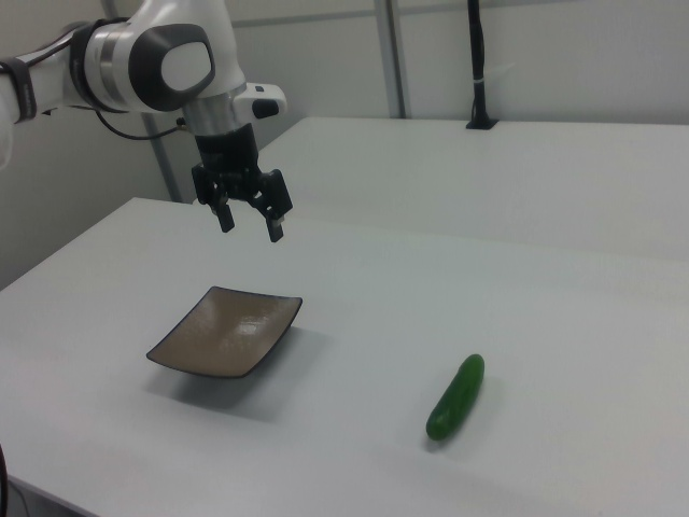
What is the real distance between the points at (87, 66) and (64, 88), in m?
0.045
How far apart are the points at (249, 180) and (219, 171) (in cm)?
4.1
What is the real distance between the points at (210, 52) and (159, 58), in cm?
7.9
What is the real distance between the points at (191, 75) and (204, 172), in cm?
21.1
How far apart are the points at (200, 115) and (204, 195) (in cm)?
15.7
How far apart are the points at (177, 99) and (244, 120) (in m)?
0.112
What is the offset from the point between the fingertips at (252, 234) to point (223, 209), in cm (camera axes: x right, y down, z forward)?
-4.2, -3.6, 0.4
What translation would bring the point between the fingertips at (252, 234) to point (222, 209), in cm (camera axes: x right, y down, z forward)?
-4.4, -3.6, 0.3
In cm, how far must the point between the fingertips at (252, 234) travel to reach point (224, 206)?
5.8
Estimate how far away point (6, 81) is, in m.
0.667
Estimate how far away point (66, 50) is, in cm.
72.8
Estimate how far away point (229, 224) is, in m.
0.955
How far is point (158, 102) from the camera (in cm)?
70.7
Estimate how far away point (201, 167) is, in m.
0.910
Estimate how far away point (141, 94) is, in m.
0.694
